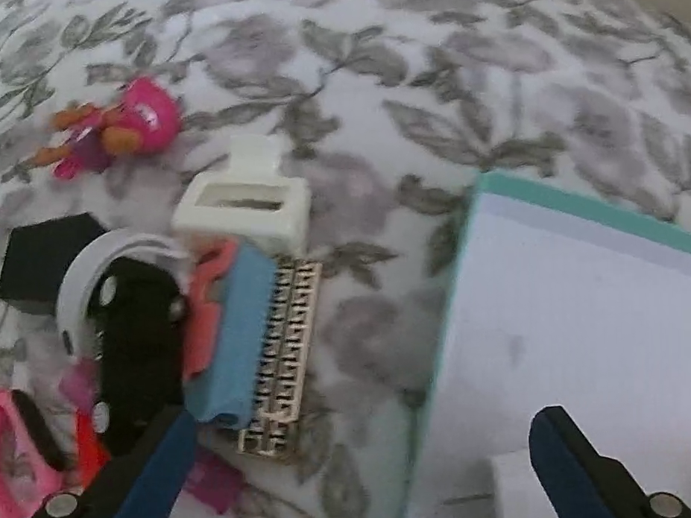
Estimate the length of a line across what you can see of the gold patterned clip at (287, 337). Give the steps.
Physical size ≈ 7.8 cm
Edge pixels: (264, 457), (302, 260)
Size in pixels = √((302 - 264)² + (457 - 260)²) = 201 px
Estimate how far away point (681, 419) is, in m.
0.17
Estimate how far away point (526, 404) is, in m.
0.17
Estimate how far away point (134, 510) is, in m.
0.07
